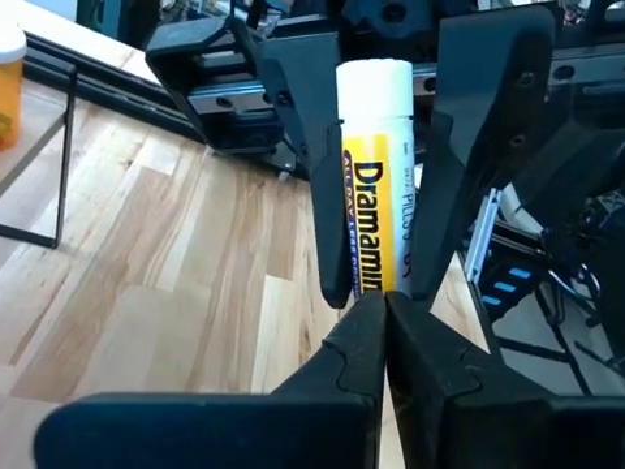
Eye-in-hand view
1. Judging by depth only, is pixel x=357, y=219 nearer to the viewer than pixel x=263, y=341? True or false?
True.
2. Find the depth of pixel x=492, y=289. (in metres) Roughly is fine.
0.78 meters.
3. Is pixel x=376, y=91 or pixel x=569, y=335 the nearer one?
Pixel x=376, y=91.
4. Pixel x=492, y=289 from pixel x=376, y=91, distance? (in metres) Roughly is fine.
0.76 meters.
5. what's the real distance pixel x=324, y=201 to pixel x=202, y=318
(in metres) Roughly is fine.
0.32 meters.
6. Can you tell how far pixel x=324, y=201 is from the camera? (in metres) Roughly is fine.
0.13 meters.
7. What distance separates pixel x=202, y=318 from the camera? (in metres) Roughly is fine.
0.41 meters.
